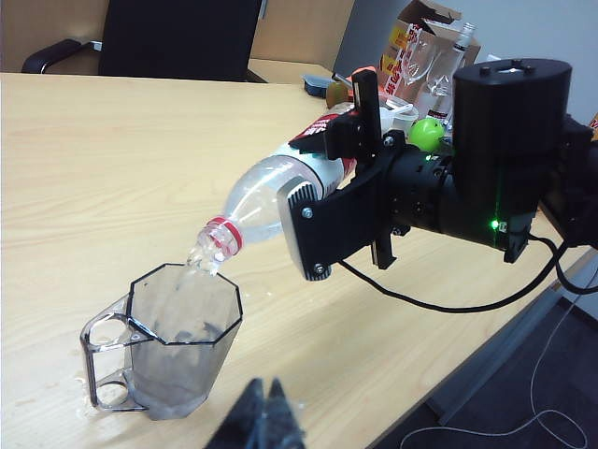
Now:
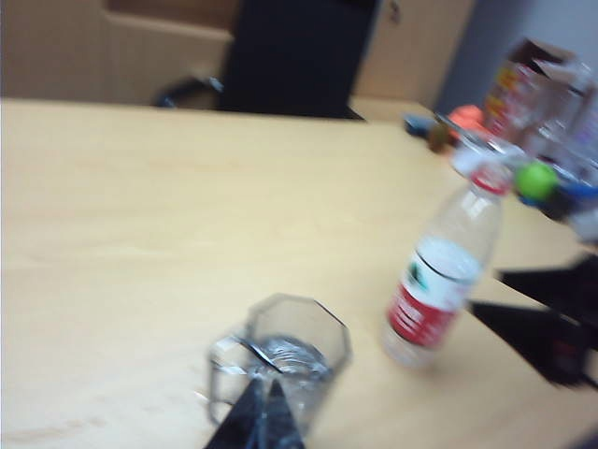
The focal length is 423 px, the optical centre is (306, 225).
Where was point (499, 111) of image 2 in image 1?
[394, 71]
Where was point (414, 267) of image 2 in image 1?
hidden
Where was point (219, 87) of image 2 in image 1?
[101, 50]
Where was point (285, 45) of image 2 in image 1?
[172, 1]
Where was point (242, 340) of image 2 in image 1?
[120, 314]
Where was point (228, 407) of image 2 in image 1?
[118, 387]
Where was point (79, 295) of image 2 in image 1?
out of view
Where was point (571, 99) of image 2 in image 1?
[456, 56]
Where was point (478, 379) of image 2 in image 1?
[379, 323]
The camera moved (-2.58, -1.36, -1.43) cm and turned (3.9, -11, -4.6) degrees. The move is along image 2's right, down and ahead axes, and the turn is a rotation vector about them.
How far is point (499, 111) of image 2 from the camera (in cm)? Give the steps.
Same point in image 1: (394, 71)
Lens distortion: small
Without the rotation = (394, 71) rotated by (-3.9, 11, 4.6) degrees = (492, 105)
Parallax in x = 492 - 499 = -7 px, too small to triangulate
Depth ≈ 117.4 cm
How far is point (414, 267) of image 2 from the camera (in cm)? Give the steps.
Same point in image 1: hidden, so can't triangulate
Depth ≈ 43.9 cm
